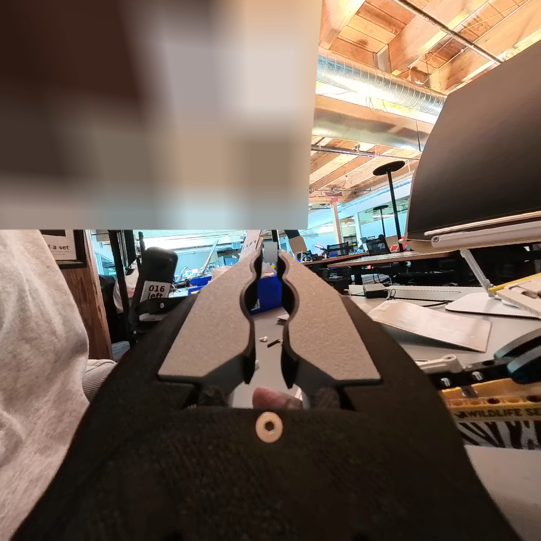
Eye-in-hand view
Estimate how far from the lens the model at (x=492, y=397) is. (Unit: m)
0.124 meters
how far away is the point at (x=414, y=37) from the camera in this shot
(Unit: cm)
274.1 centimeters
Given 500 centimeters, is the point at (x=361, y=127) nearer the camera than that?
yes
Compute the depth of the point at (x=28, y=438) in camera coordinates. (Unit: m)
0.152 meters
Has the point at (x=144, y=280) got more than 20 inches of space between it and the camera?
no
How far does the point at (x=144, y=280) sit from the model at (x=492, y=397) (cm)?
35.1 centimeters
